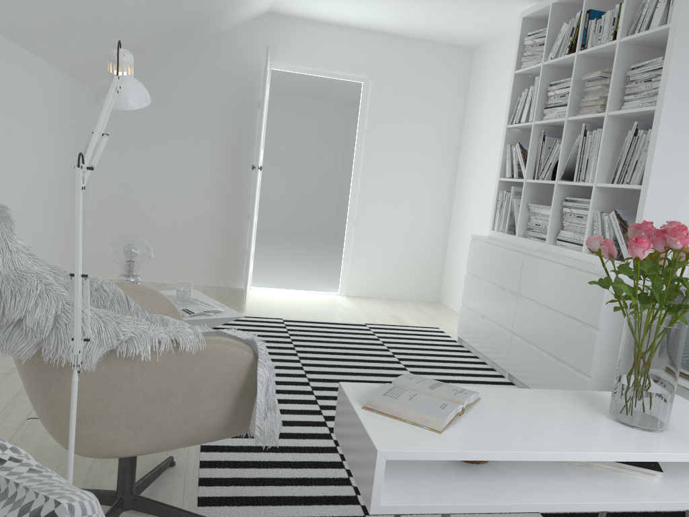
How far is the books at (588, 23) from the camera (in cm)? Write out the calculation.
Endpoints: (601, 11), (581, 49)
Actual span ~ 25.2 cm
Span in the image = sqrt((601 - 581)**2 + (49 - 11)**2) = 43 px
Focal length ~ 600 px
Distance = focal length * actual span / span in the image = 600 * 25.2 / 43 = 351.6 cm
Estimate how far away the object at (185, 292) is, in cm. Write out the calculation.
Endpoints: (184, 282), (184, 303)
Actual span ~ 9.1 cm
Span in the image = 303 - 282 = 21 px
Distance = focal length * actual span / span in the image = 600 * 9.1 / 21 = 260.0 cm
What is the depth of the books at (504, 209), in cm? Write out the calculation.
Endpoints: (508, 190), (500, 232)
Actual span ~ 30.3 cm
Span in the image = sqrt((508 - 500)**2 + (232 - 190)**2) = 43 px
Distance = focal length * actual span / span in the image = 600 * 30.3 / 43 = 422.8 cm
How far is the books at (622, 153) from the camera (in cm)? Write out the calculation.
Endpoints: (635, 124), (612, 183)
Actual span ~ 33.2 cm
Span in the image = sqrt((635 - 612)**2 + (183 - 124)**2) = 63 px
Distance = focal length * actual span / span in the image = 600 * 33.2 / 63 = 316.2 cm
